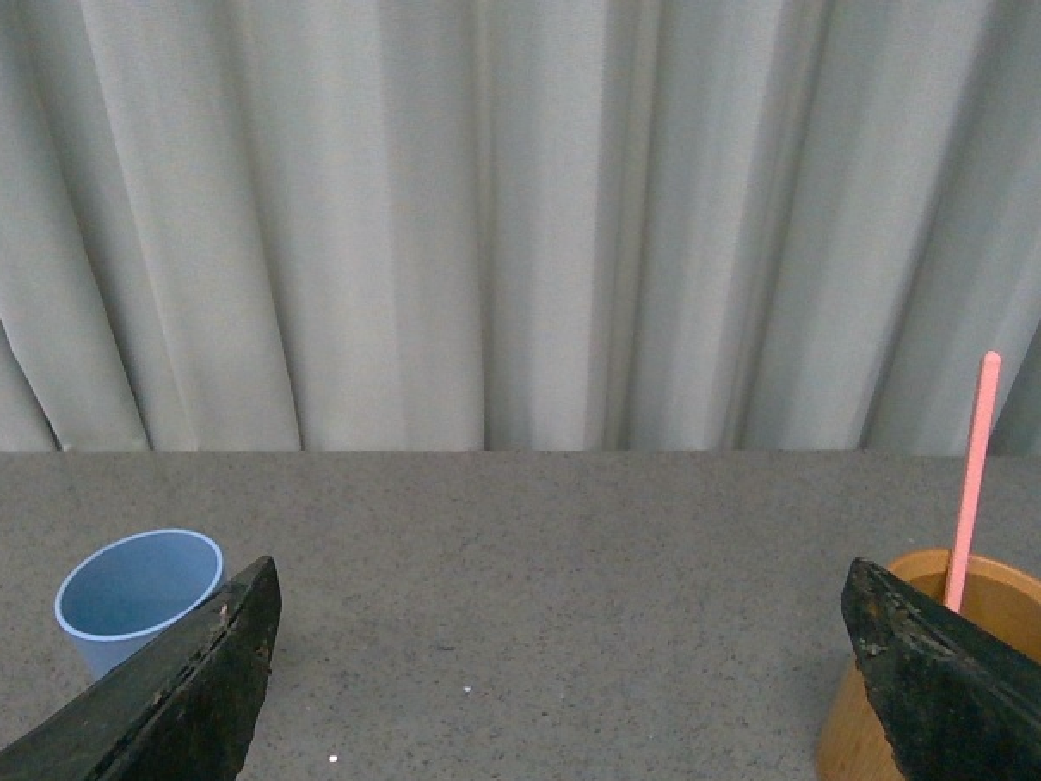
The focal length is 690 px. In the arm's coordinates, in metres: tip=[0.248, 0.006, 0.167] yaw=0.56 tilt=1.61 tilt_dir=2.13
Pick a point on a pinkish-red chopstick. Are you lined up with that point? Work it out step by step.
Pinkish-red chopstick: pixel (990, 368)
Where the gripper would land if lowered straight down: below the picture
Gap right in the picture ≈ 0.222 m
Gap up in the picture ≈ 0.213 m
Picture right, in the arm's axes = (cos(yaw), sin(yaw)) = (cos(0.56), sin(0.56)) = (0.847, 0.531)
Picture up, in the arm's axes = (-sin(yaw), cos(yaw)) = (-0.531, 0.847)
Move = gap right × picture right + gap up × picture up = 0.222 × (0.847, 0.531) + 0.213 × (-0.531, 0.847) = (0.075, 0.298) m
Goal = tip + move = (0.248, 0.006) + (0.075, 0.298) = (0.323, 0.304) m
Length of the move = √(0.075² + 0.298²) = 0.307 m
Lined up (within 0.02 m)? 0.307 ≥ 0.02, so no
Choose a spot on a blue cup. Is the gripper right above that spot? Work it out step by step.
Blue cup: pixel (140, 584)
Where the gripper would land if lowered straight down: below the picture
Gap right in the picture ≈ -0.204 m
Gap up in the picture ≈ 0.208 m
Picture right, in the arm's axes = (cos(yaw), sin(yaw)) = (cos(0.56), sin(0.56)) = (0.847, 0.531)
Picture up, in the arm's axes = (-sin(yaw), cos(yaw)) = (-0.531, 0.847)
Move = gap right × picture right + gap up × picture up = -0.204 × (0.847, 0.531) + 0.208 × (-0.531, 0.847) = (-0.283, 0.068) m
Goal = tip + move = (0.248, 0.006) + (-0.283, 0.068) = (-0.035, 0.074) m
Length of the move = √((-0.283)² + 0.068²) = 0.291 m
Lined up (within 0.02 m)? 0.291 ≥ 0.02, so no
